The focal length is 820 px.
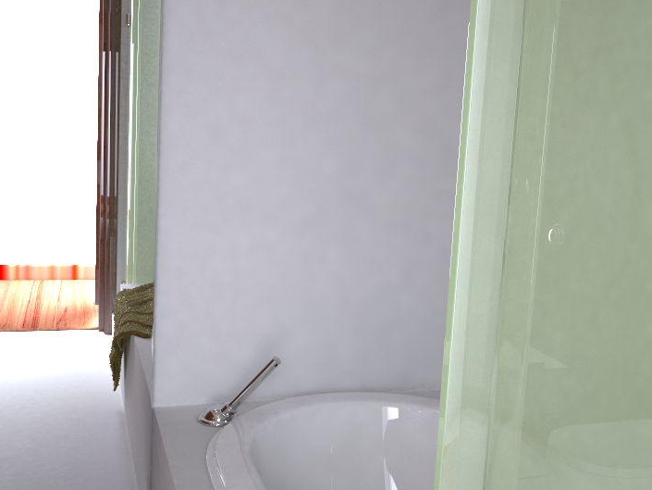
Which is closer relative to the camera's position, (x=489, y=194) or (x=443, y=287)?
(x=489, y=194)

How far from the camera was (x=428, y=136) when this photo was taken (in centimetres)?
247

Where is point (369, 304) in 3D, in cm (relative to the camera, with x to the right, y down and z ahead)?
(13, 18, 250)

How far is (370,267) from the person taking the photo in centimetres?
248

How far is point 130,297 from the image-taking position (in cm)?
227

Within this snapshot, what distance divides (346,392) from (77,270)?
33.2 inches

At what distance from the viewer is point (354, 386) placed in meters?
2.53

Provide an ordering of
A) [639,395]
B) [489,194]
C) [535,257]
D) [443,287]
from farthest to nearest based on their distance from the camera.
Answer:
[443,287]
[489,194]
[535,257]
[639,395]

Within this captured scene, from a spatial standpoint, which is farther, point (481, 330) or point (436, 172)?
point (436, 172)

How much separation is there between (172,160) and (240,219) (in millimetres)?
251

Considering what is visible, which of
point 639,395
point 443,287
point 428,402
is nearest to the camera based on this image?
point 639,395

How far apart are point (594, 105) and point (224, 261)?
194 centimetres

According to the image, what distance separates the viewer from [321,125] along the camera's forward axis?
2.37 m

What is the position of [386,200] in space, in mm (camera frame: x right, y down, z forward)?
(182, -134, 2465)

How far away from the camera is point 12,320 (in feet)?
7.20

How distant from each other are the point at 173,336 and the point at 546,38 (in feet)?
6.41

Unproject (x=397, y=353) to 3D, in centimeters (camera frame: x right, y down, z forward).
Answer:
(22, 34, 256)

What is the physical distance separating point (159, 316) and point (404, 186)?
0.81 metres

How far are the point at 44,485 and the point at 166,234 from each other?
29.8 inches

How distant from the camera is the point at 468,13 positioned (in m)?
2.44

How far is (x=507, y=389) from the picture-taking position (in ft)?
1.84

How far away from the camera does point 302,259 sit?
95.2 inches

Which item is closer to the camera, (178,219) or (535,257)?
(535,257)
